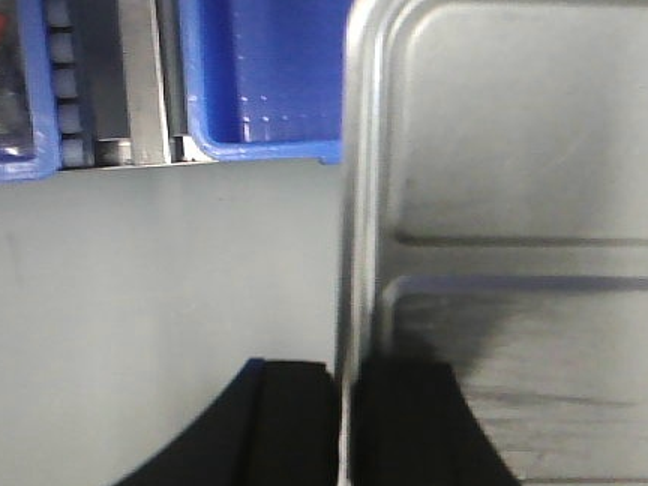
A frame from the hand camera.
camera distance the spot at (234, 309) minus the spot at (507, 416): 901 millimeters
camera depth of the tray seen at (591, 153): 121 millimeters
the spot at (36, 267) camera distance: 1006 millimeters
the spot at (36, 267) distance from the tray seen at (591, 153): 983 millimeters
sensor-to-spot at (558, 200) distance: 123 millimeters
camera depth of the spot at (113, 264): 1011 millimeters
estimated 3D distance, the spot at (234, 309) to the spot at (507, 416): 917 millimeters
extra depth of the spot at (188, 249) over the spot at (575, 276): 884 millimeters
